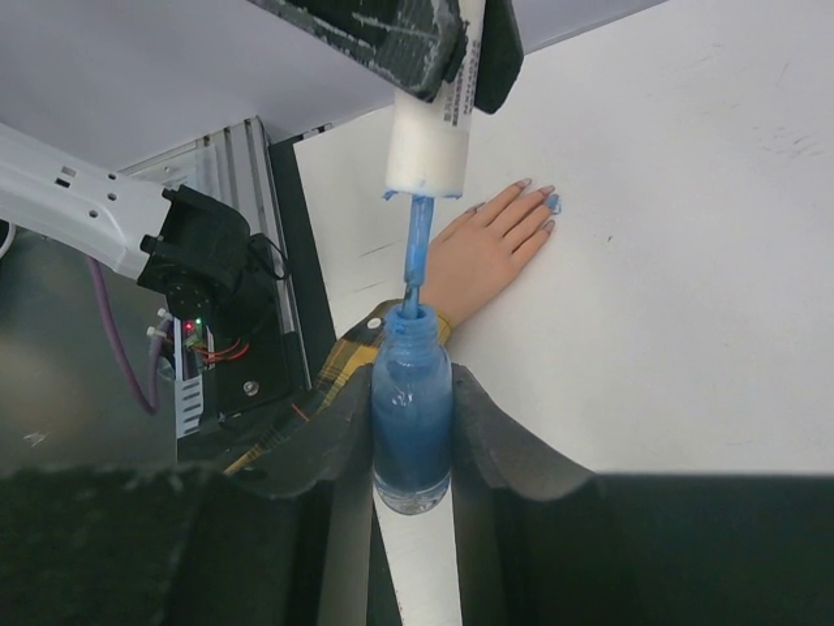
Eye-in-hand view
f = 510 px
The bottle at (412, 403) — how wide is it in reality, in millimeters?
18 millimeters
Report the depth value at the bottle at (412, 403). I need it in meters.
0.113 meters
